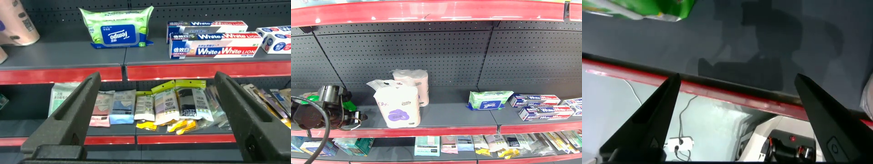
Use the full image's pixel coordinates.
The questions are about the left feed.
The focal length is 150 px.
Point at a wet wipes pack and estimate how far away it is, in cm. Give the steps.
Location: (117, 27)
Opposite edges: (88, 28), (148, 26)
Apparent span = √((148 - 88)² + (28 - 26)²) = 60 px
Real span ≈ 16.4 cm
Distance from the camera = focal length · real span / apparent span = 150 · 16.4 / 60 = 41.0 cm
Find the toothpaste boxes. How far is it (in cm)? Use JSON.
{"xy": [209, 38], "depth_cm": 35.9}
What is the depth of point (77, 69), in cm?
39.1
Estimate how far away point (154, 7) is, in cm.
56.6
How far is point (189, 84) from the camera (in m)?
0.77
